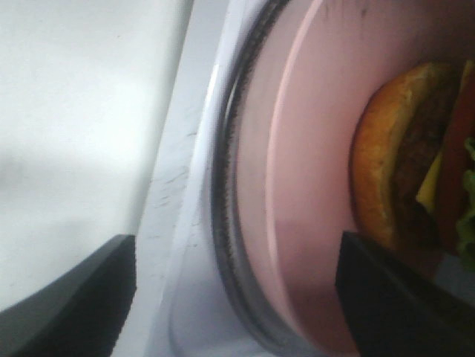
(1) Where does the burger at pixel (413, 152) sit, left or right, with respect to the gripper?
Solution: right
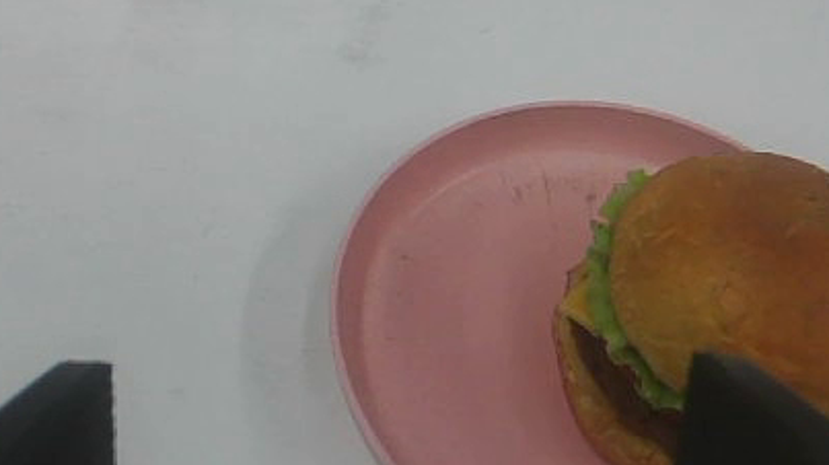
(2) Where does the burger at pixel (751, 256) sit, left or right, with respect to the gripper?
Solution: right
